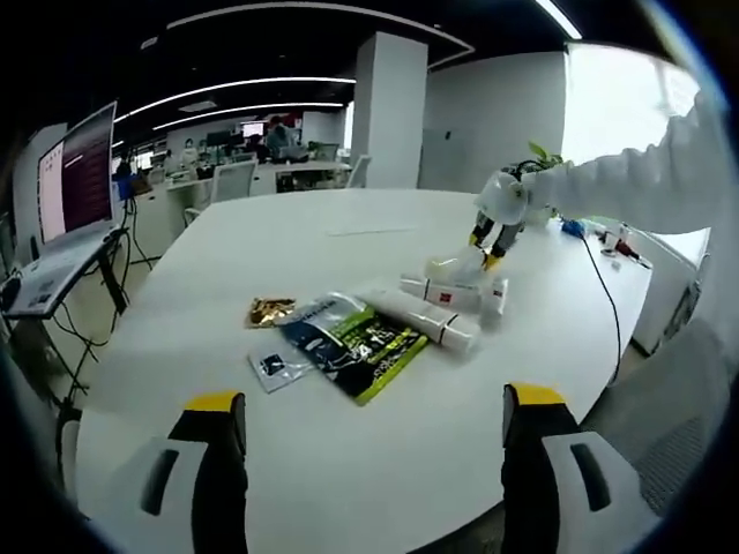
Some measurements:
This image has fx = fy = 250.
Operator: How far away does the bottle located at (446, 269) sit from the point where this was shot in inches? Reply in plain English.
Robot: The camera is 14.7 inches from the bottle located at (446, 269).
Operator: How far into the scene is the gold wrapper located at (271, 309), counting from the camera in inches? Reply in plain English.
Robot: It's 12.5 inches away.
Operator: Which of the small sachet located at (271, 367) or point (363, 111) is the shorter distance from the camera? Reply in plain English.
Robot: The small sachet located at (271, 367).
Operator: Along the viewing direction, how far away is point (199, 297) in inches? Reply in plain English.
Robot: It's about 12.9 inches away.
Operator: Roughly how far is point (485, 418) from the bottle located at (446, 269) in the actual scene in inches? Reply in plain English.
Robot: 9.3 inches
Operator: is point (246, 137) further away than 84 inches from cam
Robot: yep
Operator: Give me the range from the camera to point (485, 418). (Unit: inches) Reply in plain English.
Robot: 7.6 inches from the camera.
